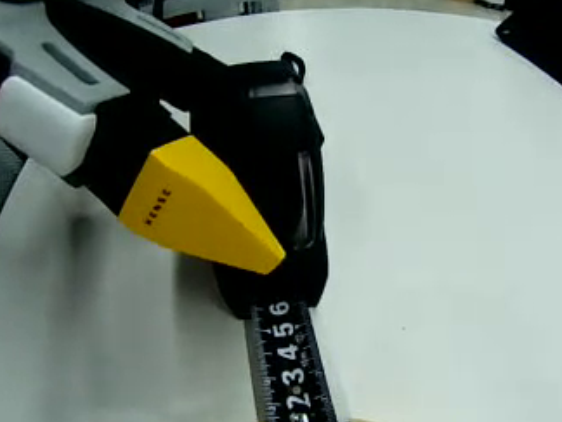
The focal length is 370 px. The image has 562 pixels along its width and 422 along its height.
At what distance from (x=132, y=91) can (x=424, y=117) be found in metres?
0.215

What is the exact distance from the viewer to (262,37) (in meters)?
0.395

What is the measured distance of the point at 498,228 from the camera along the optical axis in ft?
0.583

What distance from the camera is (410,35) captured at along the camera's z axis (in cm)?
39.6

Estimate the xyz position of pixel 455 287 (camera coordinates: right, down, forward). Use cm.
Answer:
(8.1, 3.4, 15.4)

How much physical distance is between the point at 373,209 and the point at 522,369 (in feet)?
0.363

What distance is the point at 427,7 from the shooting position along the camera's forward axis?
3135 millimetres

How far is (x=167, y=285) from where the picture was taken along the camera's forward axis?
0.164 meters

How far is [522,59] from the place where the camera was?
1.219 ft

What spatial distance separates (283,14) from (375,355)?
0.468 metres

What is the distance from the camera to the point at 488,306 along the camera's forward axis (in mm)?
145

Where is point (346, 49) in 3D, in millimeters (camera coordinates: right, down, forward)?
(66, -170, 356)

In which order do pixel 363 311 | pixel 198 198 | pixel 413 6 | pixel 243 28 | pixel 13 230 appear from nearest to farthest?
pixel 198 198, pixel 363 311, pixel 13 230, pixel 243 28, pixel 413 6

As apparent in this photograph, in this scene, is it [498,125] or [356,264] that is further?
[498,125]

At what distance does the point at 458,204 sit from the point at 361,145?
7.4cm

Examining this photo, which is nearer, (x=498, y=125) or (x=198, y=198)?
(x=198, y=198)

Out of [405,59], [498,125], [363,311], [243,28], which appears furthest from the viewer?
[243,28]

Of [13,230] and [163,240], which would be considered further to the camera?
[13,230]

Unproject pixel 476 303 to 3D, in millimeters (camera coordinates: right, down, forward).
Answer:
(89, 40, 147)

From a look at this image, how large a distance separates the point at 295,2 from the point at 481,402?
3757 millimetres

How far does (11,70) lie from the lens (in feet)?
0.281

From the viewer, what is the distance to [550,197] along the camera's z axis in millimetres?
194

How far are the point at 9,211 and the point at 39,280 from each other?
0.288 feet
